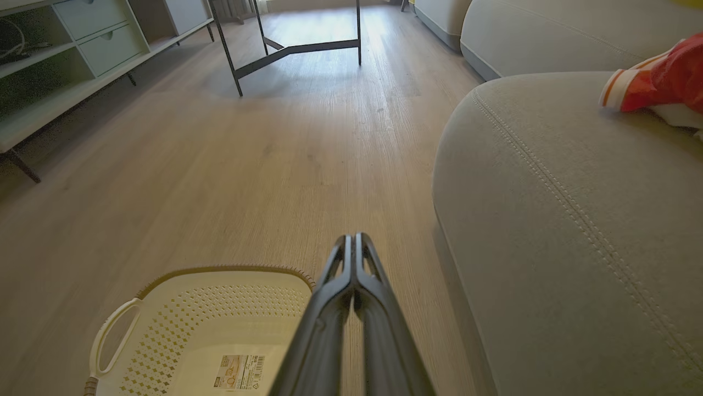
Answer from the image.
Tell me how far into the scene the seat at (549, 220) sits, measured from the camera. Reply in plain English.
Depth: 9.7 inches.
Estimate depth: point (483, 44). Reply in plain English.
46.0 inches, roughly.
For this image, determine the depth of point (233, 105). Reply in plain English.
Estimated at 50.9 inches.
When you look at this picture and think about how far things are from the camera, which would you say is nearer, point (473, 271) or point (50, 53)? Reply in plain English.
Point (473, 271), I think.
Would point (437, 15) be more than 100 inches from the camera in this shot?
No
Does the camera see point (337, 149) from a shorter distance than point (547, 98)?
No
Please estimate how far the seat at (549, 220) lies from point (233, 105). Reply in plain English.
I'd say 53.6 inches.
